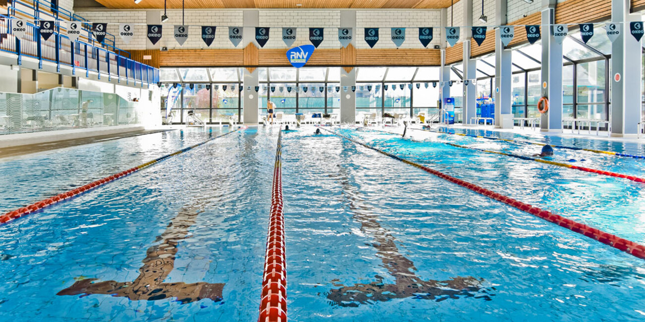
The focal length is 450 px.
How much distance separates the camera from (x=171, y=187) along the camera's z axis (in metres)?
4.84

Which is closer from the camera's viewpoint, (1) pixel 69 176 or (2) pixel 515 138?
(1) pixel 69 176

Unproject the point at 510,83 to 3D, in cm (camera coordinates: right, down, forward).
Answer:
(725, -300, 1745)

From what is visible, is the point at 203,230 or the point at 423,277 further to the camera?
the point at 203,230

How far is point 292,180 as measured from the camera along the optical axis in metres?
5.34

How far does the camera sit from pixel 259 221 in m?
3.36

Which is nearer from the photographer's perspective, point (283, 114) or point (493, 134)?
point (493, 134)

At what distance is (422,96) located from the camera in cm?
2638

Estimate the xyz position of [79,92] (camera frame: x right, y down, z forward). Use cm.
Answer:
(-778, -220, 1446)

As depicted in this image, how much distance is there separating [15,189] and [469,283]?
4.42m

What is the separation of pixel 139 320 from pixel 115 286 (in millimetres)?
420

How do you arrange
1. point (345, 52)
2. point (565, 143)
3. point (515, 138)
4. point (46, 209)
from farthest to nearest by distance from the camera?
1. point (345, 52)
2. point (515, 138)
3. point (565, 143)
4. point (46, 209)

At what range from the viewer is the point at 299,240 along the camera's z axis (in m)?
2.84

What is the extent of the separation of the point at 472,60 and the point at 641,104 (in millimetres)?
9036

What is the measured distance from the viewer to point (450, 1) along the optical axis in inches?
874

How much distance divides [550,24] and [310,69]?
1462cm

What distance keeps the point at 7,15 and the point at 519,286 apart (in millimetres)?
15331

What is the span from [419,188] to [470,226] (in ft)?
5.13

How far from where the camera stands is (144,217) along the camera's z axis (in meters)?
3.45

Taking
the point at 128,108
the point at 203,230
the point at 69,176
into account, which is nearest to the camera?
the point at 203,230

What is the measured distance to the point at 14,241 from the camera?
280 cm

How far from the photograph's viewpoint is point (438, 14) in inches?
947

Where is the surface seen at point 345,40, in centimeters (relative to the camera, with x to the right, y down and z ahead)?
(73, -382, 1434)
